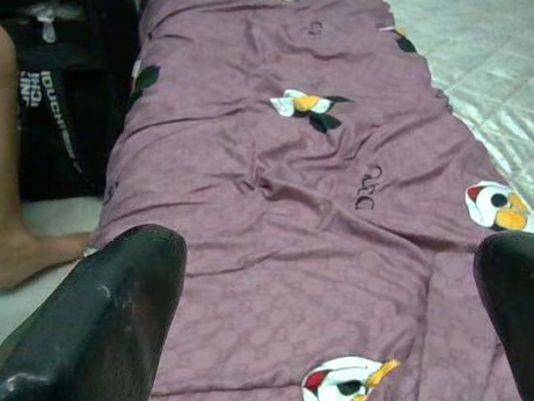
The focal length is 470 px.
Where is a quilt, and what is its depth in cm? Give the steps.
Position in the image: (311, 234)
Opposite edges: (100, 222), (473, 222)
Span in pixels = 473 - 100 = 373 px
Real span ≈ 44.1 cm
Depth = focal length · real span / span in pixels = 470 · 44.1 / 373 = 55.6 cm
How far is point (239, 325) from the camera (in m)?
0.435
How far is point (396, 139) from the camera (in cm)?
64.1
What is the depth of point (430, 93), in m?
0.746
